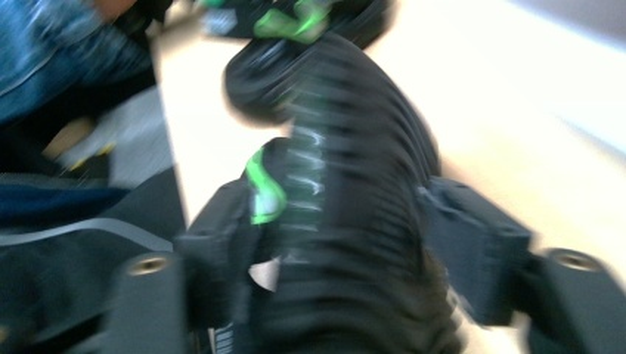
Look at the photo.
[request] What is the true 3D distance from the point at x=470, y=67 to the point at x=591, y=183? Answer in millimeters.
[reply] 103 mm
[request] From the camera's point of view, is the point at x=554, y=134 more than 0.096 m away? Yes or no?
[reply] yes
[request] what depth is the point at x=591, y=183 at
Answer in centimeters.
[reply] 15.1 cm
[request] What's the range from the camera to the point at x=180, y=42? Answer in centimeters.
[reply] 36.7 cm
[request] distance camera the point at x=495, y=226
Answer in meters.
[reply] 0.067 m
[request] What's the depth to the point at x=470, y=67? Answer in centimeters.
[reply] 21.4 cm
